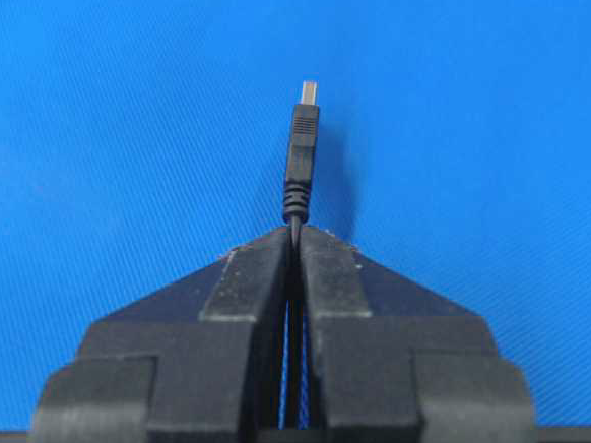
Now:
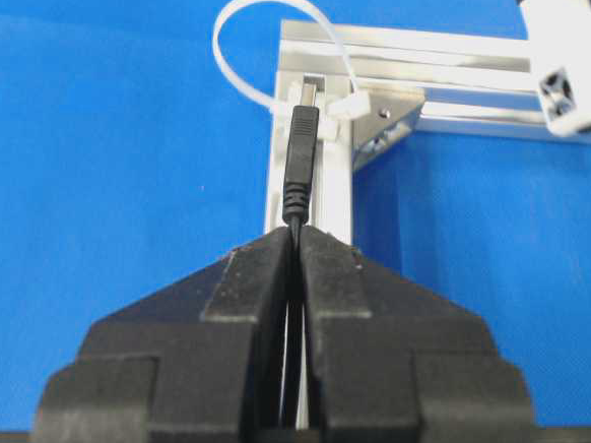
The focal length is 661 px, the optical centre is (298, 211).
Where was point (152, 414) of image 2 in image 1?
on the gripper
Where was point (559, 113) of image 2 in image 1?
out of view
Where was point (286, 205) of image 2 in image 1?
moved
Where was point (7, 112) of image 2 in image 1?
out of view
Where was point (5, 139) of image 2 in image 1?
[452, 19]
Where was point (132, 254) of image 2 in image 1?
out of view
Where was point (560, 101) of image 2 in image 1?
out of view
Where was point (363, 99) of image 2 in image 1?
out of view
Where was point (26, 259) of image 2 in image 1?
[493, 146]
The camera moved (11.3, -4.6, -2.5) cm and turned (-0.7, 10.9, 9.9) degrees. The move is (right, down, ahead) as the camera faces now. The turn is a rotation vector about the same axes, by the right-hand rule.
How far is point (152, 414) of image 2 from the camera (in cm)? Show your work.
Same point in image 1: it moves with the camera, so can't triangulate
Depth ≈ 7.7 cm
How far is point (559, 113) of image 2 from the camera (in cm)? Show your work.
Same point in image 1: out of view, so can't triangulate
Depth ≈ 14.0 cm
